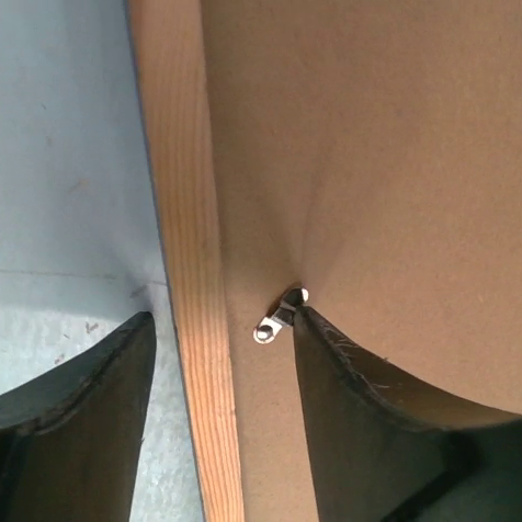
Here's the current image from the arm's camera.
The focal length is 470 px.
How far is the small metal clip seen at (x=281, y=316) from where the fingertips are? Answer in mm. Leave out the unit.
22
